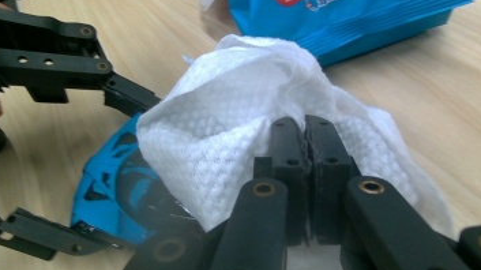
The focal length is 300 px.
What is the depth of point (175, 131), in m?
0.099
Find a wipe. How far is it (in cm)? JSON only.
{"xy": [256, 82], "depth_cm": 9.5}
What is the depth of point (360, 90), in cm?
16.4
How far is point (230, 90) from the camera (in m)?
0.096
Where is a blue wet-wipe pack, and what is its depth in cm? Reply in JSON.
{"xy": [342, 6], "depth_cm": 14.6}
